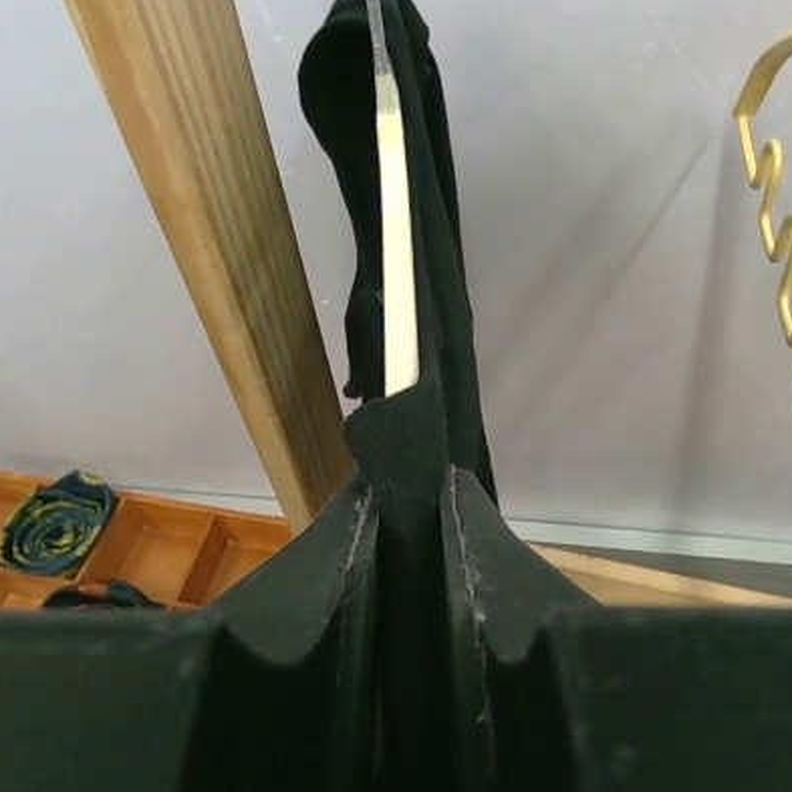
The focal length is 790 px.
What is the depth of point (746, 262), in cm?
47.1
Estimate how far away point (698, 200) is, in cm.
44.4
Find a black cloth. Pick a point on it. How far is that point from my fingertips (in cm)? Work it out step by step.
Where the fingertips would meet: pixel (411, 484), depth ~ 14.9 cm
Black cloth: pixel (51, 533), depth ~ 66.3 cm
Ahead = object depth - fingertip depth = 66.3 - 14.9 = 51.4 cm
Right of the fingertips ~ -31.0 cm
Down from the fingertips ~ 10.3 cm
Total distance = sqrt(ahead**2 + right**2 + down**2) = sqrt(51.4**2 + (-31.0)**2 + 10.3**2) = 60.9 cm
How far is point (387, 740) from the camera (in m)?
0.11
